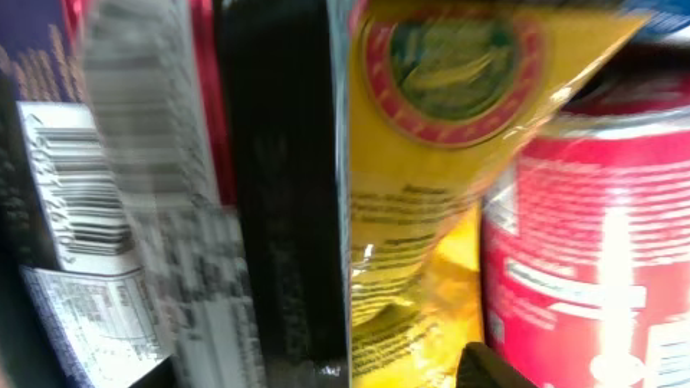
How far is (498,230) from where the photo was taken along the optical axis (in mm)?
123

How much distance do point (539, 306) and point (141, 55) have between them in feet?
0.36

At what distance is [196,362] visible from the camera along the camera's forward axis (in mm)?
73

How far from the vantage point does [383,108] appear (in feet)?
0.24

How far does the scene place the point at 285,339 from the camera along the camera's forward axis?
0.235 feet

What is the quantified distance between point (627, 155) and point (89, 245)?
0.10 m

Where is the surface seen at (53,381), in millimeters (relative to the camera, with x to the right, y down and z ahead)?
(-59, 38, 92)

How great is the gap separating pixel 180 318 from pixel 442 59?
57mm

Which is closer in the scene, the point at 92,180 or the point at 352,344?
the point at 92,180

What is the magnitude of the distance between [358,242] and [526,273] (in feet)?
0.19

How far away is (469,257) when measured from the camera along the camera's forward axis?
12.2cm

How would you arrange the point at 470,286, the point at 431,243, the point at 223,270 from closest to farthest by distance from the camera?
the point at 223,270
the point at 431,243
the point at 470,286

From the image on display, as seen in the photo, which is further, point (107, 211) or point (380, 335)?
point (380, 335)

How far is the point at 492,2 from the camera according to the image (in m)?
0.08

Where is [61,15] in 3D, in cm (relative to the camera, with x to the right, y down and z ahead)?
(-4.0, -2.5, 6.5)

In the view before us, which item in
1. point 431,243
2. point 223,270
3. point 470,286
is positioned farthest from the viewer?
point 470,286

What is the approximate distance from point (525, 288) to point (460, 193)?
0.171 feet

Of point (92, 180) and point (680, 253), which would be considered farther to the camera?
point (680, 253)

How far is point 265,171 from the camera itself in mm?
62

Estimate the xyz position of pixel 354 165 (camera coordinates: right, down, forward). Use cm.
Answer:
(0.1, -0.5, 7.6)

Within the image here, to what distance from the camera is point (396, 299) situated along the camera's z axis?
10.7 cm

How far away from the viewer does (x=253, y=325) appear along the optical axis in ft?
0.23

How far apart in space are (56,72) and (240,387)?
0.06 metres
